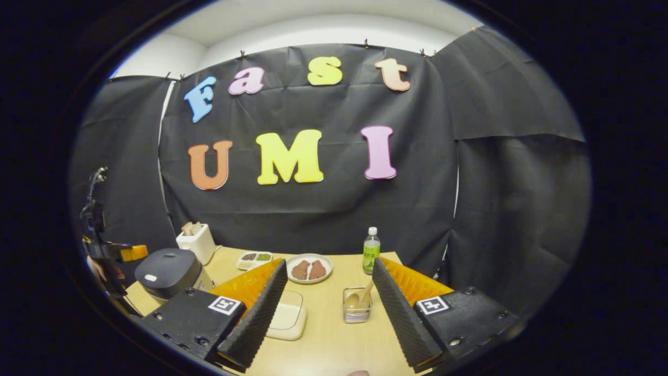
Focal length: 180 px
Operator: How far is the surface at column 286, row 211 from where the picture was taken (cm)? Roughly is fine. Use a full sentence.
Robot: Measured from the camera, the surface at column 286, row 211 is 90 centimetres away.
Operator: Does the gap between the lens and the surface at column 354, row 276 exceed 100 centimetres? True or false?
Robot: False
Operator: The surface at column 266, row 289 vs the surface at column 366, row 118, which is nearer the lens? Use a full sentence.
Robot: Comparing how far the surface at column 266, row 289 and the surface at column 366, row 118 are from the camera, the nearer is the surface at column 266, row 289.
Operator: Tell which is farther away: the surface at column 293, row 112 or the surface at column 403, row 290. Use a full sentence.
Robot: Of the surface at column 293, row 112 and the surface at column 403, row 290, the camera is farther from the surface at column 293, row 112.
